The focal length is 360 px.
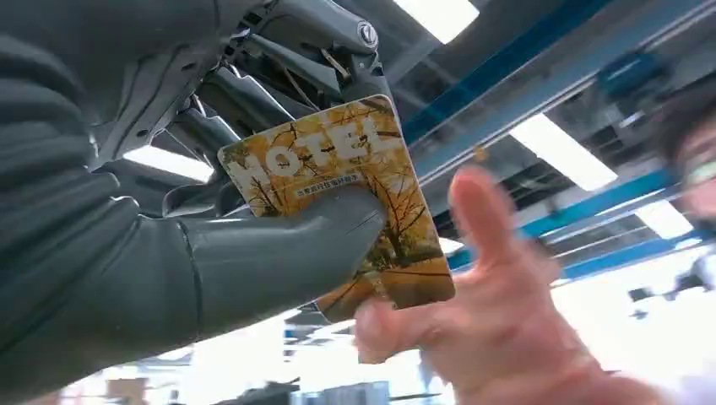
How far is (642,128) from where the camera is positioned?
1509 millimetres

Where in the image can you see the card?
(412, 202)
